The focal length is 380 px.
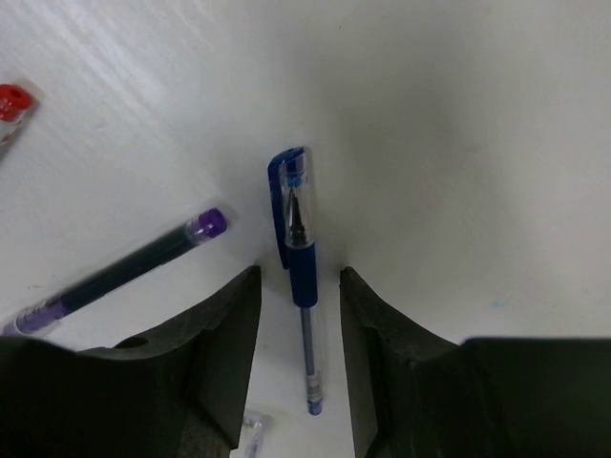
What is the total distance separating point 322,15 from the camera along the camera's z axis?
0.099m

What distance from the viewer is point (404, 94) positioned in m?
0.111

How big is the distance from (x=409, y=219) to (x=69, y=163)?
11.7cm

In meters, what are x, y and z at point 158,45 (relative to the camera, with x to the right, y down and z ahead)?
(-0.043, -0.050, 0.102)

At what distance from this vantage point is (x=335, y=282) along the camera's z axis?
0.153 m

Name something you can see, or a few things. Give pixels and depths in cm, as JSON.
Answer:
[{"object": "purple-capped dark pen", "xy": [124, 267], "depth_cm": 14.1}, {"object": "blue pen", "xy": [299, 250], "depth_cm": 13.6}]

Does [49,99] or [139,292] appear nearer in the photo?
[49,99]

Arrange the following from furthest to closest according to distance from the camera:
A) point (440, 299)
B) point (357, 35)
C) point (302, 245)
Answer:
point (440, 299) → point (302, 245) → point (357, 35)

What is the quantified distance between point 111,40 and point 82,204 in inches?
2.27

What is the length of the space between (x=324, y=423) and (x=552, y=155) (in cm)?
18.2

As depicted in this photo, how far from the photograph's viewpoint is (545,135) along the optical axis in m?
0.119

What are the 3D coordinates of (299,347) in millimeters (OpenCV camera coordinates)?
(-7, 57, 177)

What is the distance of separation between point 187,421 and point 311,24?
0.320ft

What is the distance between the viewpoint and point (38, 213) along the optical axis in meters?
0.131

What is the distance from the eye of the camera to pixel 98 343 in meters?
0.172

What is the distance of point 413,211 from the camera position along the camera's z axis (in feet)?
0.441

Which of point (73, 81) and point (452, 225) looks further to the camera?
point (452, 225)

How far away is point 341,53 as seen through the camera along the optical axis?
0.104 m
